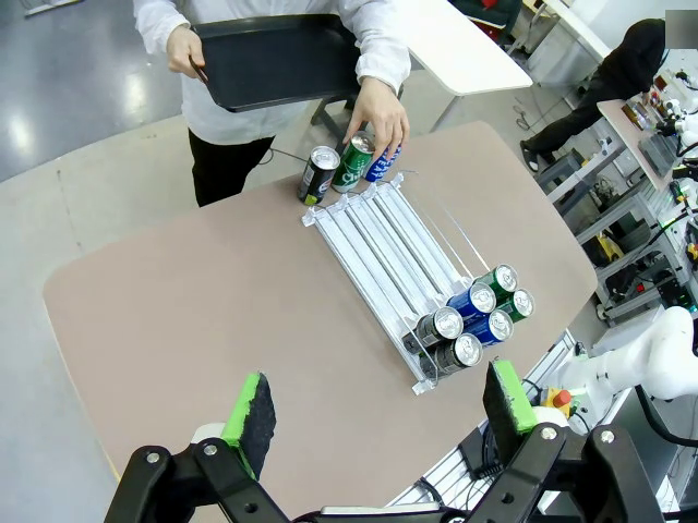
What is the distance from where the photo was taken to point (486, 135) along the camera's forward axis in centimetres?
105.3

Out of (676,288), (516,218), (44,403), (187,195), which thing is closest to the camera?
(516,218)

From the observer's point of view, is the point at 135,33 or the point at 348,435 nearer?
the point at 348,435

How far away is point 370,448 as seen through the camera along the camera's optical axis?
0.592m

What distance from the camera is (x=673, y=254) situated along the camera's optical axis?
1.574m

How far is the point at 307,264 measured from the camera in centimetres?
68.8

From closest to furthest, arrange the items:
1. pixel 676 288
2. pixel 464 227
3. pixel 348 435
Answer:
pixel 348 435 → pixel 464 227 → pixel 676 288

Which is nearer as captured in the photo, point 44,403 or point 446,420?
point 446,420

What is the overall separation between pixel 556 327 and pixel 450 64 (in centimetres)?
91.3

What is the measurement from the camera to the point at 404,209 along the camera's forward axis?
80.8 cm

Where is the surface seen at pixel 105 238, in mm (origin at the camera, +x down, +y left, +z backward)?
(-117, 1001, -1412)

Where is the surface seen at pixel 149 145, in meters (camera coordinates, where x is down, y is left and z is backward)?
(-0.575, 0.942, -1.654)

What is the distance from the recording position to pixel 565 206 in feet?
8.081

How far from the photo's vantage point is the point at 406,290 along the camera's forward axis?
2.389ft

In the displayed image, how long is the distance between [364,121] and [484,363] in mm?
516

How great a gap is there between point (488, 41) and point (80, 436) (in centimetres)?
222.2

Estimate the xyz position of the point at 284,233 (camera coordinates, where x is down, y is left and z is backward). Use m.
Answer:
(-0.058, 0.114, -0.696)

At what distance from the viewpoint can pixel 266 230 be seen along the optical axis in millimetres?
686

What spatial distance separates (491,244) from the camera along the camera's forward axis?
0.869m

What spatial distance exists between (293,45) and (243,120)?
0.740 ft

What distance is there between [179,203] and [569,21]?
3.515 metres

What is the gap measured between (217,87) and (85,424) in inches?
49.11

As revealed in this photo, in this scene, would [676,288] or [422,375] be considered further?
[676,288]
